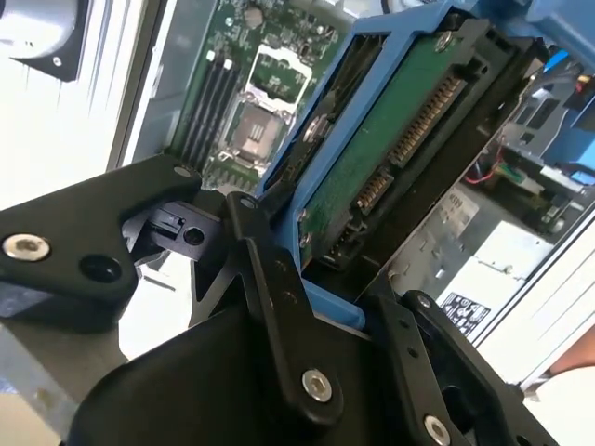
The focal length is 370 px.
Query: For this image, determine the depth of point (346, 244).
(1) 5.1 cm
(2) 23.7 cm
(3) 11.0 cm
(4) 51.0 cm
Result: 3
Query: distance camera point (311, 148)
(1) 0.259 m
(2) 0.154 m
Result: 2
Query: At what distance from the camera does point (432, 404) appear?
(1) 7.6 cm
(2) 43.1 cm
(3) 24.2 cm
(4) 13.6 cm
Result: 1
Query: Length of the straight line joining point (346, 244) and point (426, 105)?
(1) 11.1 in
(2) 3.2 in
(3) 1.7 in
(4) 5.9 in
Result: 3
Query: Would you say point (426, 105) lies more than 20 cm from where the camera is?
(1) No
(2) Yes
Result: 1
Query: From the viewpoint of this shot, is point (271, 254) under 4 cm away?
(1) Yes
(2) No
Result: 2
